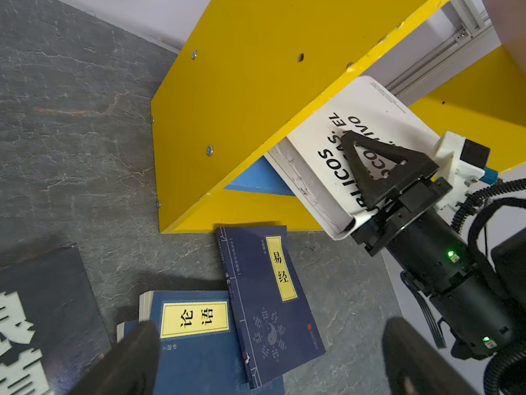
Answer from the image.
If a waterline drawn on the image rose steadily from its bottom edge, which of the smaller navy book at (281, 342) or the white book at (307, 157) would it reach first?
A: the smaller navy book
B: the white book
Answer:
A: the smaller navy book
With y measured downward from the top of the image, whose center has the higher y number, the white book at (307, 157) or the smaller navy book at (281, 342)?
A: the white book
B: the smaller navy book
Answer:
B: the smaller navy book
